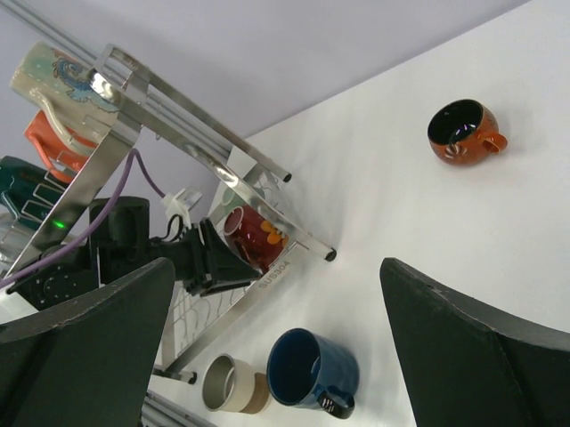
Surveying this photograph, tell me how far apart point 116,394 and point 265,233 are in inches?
18.71

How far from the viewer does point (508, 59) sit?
0.505 m

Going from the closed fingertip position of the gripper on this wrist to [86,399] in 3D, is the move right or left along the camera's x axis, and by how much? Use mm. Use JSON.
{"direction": "left", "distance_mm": 44}

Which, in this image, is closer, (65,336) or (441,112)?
(65,336)

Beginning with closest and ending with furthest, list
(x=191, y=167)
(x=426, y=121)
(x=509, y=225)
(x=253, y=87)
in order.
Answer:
1. (x=509, y=225)
2. (x=426, y=121)
3. (x=253, y=87)
4. (x=191, y=167)

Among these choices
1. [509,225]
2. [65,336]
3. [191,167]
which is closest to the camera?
[65,336]

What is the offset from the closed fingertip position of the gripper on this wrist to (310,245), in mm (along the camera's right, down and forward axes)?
(42, 24, 384)

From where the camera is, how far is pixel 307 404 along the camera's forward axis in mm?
391

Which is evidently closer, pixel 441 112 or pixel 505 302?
pixel 505 302

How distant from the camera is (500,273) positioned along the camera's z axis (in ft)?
1.248

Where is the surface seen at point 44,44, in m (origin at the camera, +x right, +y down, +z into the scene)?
(-0.296, -0.211, 0.425)

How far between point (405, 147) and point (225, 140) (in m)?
0.658

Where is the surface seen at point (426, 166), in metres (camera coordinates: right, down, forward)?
(0.212, -0.074, 0.522)

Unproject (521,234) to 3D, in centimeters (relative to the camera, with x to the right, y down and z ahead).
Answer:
(26.3, 2.0, 38.4)

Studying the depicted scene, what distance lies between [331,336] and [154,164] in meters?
0.705

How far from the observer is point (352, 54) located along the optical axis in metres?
0.698

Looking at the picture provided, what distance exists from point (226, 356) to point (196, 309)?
0.240 metres

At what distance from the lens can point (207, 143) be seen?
1082mm

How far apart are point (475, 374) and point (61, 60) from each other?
528mm

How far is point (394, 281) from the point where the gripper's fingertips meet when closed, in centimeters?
4.9

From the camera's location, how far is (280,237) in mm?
582

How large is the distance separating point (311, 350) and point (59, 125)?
0.439 metres

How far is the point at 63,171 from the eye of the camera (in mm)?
510

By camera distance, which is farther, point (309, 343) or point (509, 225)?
point (309, 343)

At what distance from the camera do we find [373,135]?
63.9 cm

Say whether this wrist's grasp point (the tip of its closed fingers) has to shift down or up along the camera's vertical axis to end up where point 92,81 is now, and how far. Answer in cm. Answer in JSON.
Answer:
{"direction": "up", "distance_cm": 17.6}

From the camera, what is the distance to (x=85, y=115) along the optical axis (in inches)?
17.14
